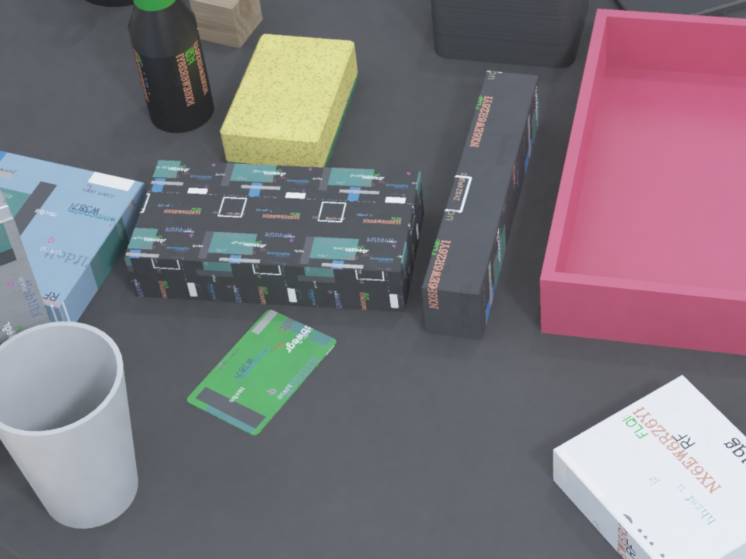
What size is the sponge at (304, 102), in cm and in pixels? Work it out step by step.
True span ~ 8.1 cm
Edges: (235, 97), (348, 106)
Span in the image = sqrt((348 - 235)**2 + (106 - 97)**2) = 113 px
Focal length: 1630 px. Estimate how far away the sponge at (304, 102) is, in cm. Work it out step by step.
Distance from the camera = focal length * true span / span in the image = 1630 * 8.1 / 113 = 116.8 cm
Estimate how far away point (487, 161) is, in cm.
104.9
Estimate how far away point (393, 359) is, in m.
1.00
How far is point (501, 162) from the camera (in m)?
1.05
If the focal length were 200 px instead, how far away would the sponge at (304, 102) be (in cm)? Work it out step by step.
Distance from the camera = focal length * true span / span in the image = 200 * 8.1 / 113 = 14.3 cm
